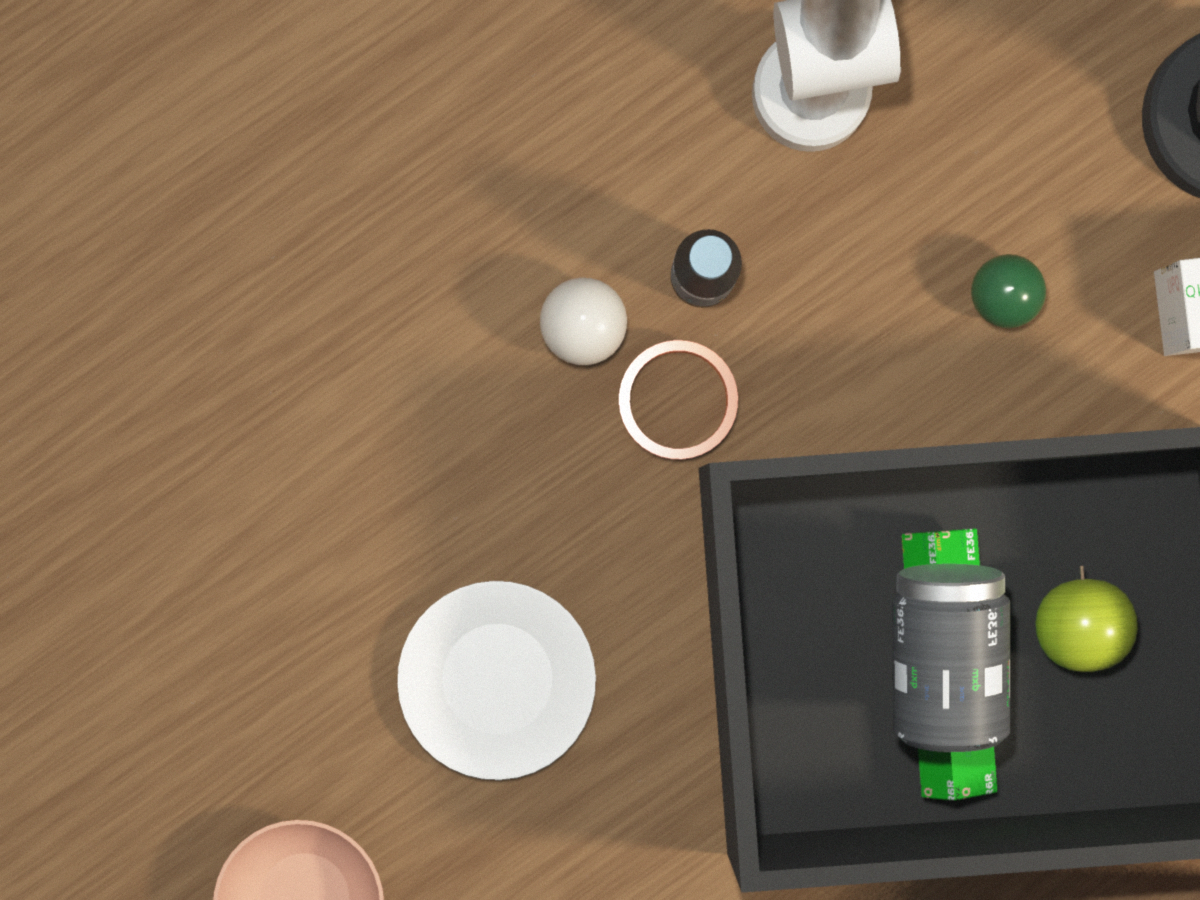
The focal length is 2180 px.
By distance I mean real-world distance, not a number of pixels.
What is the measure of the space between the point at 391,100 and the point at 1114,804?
2.571 feet

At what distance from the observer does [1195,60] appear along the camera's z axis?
5.487 feet

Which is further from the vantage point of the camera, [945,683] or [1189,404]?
[1189,404]

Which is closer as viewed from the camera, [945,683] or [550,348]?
[945,683]

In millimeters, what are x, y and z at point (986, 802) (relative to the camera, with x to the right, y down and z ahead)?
(299, 273, 1689)

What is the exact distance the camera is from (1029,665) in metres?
1.691

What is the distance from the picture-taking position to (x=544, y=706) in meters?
1.689

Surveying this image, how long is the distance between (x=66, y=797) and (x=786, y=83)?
2.538 ft

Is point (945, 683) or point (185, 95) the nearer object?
point (945, 683)

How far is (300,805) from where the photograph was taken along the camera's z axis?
1.691 m

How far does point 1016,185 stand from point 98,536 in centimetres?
76.5

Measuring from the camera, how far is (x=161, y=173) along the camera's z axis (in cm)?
170.5

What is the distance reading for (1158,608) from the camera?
5.554ft

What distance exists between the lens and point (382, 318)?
1.702 meters

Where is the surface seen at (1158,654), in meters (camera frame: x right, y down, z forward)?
(0.433, 0.158, 1.692)

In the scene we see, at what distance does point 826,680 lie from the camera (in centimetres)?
169.1

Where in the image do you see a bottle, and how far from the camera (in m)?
(705, 268), 1.575 m

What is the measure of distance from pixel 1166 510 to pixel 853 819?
0.341 meters
